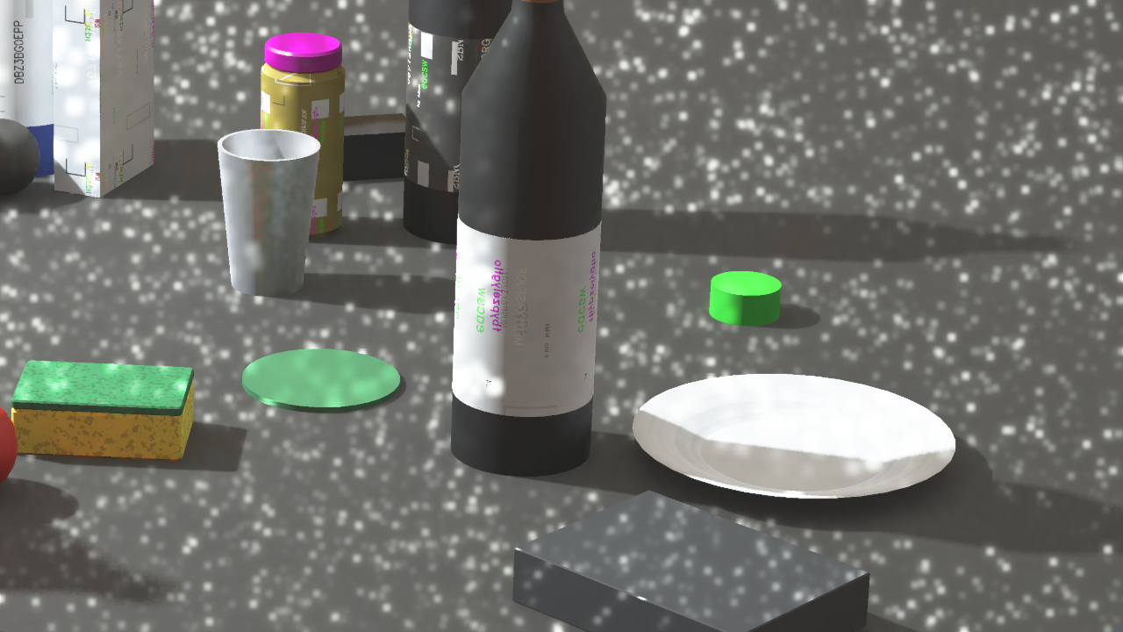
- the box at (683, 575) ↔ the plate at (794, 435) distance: 30 cm
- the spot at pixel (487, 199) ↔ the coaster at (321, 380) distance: 24 cm
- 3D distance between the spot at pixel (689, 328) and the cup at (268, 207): 30 cm
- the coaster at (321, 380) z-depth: 244 cm
